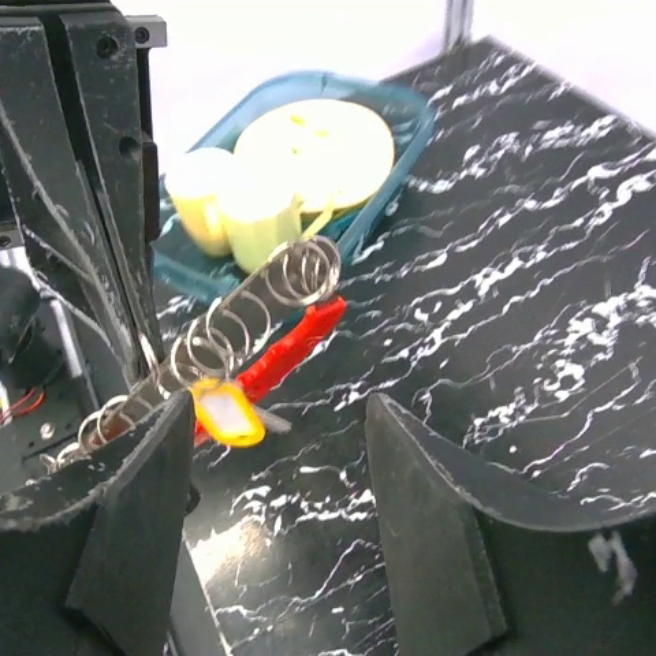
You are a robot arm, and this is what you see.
| width of the yellow key tag | 22 mm |
| camera-to-yellow key tag distance | 210 mm |
